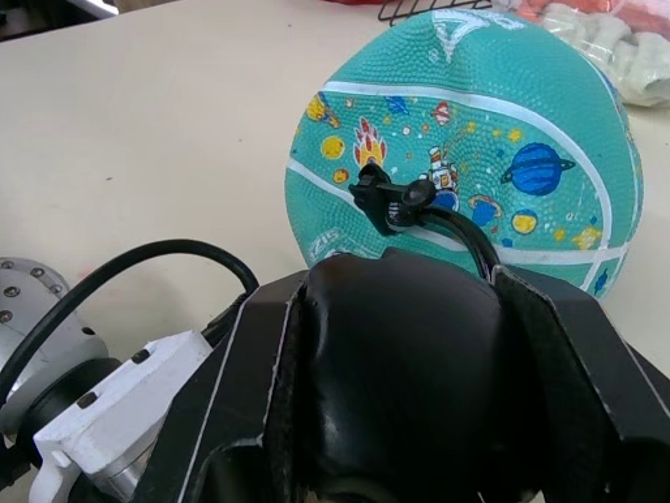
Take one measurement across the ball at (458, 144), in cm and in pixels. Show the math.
Actual size ≈ 16.8 cm
Edge pixels: (299, 127), (641, 164)
Apparent size = √((641 − 299)² + (164 − 127)²) = 344 px
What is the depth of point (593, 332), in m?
0.067
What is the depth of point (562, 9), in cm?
56.4
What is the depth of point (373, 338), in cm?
7.3
